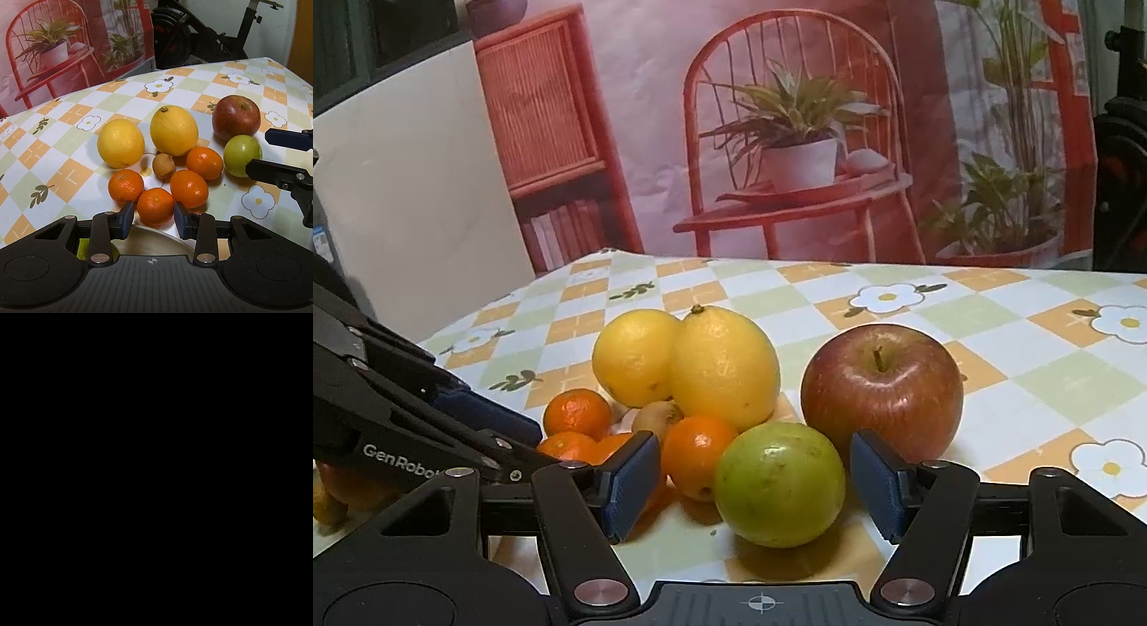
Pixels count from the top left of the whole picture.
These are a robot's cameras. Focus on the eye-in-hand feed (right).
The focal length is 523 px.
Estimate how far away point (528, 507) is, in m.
0.086
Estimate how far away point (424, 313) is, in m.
1.143
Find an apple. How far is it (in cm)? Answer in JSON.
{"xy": [882, 387], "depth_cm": 18.3}
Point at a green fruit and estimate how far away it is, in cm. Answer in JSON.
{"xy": [779, 483], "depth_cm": 16.6}
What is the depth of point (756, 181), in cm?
89.4
